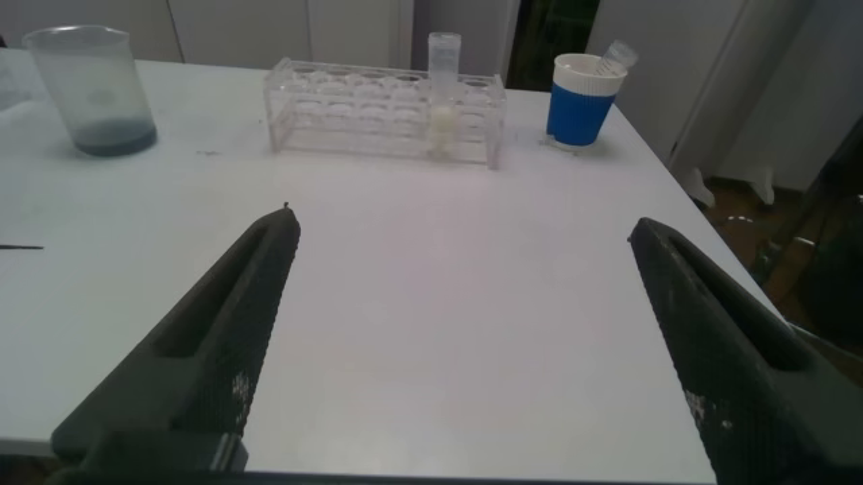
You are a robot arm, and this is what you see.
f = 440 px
**Question:** Would the white blue-banded cup be in the half of this photo touching the neighbouring image if the neighbour went on the left?
Options: no | yes
**Answer:** no

**Question:** Which side should I shove the white blue-banded cup from, left or right, so it slides out of the frame across the closer side edge?
Options: right | left
**Answer:** left

